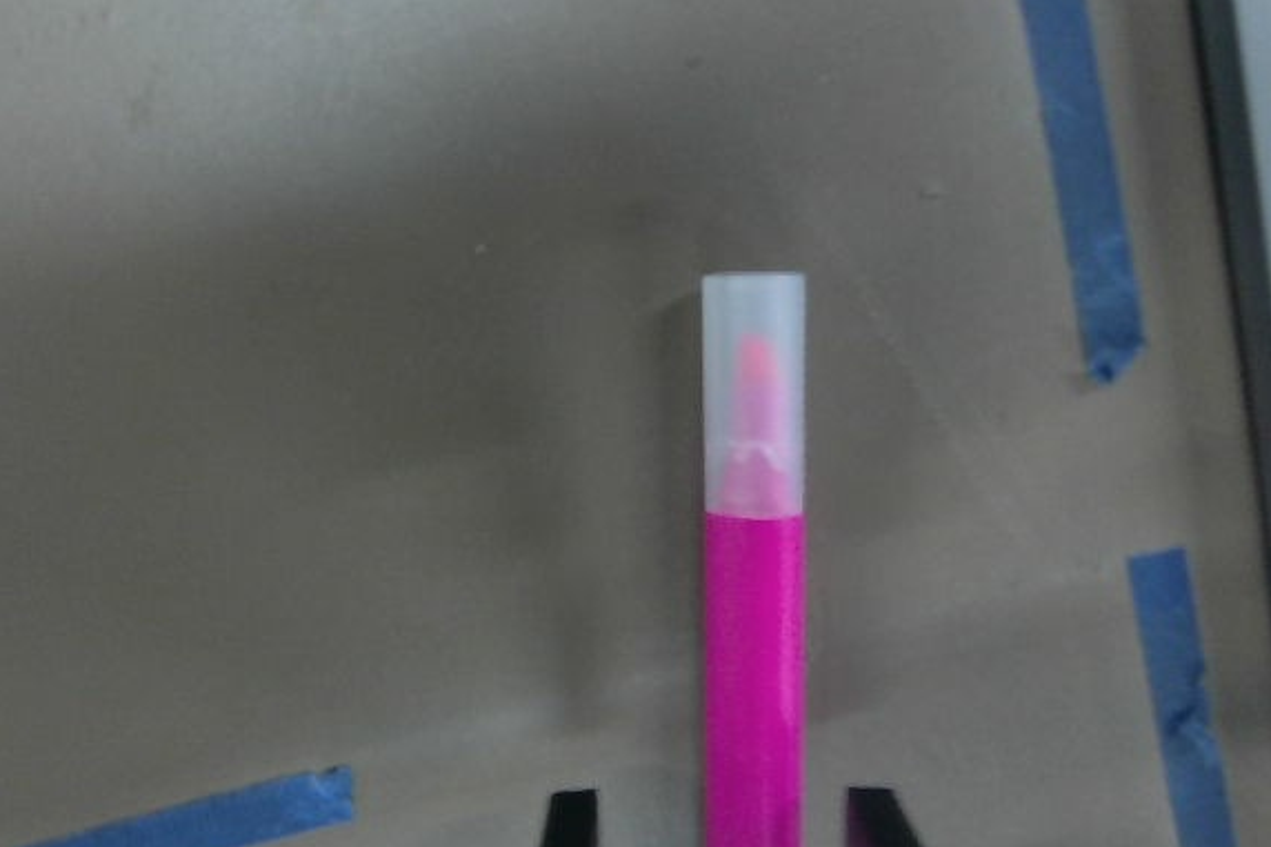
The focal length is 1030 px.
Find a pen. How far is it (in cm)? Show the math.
Pixel: (752, 307)
Edges: (705, 641), (803, 641)
Size in pixels = 803 - 705 = 98 px
True size ≈ 1.6 cm
Distance from the camera = focal length * true size / size in pixels = 1030 * 1.6 / 98 = 16.8 cm
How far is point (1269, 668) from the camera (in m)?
0.18
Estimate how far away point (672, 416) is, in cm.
16.9
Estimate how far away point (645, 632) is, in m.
0.17
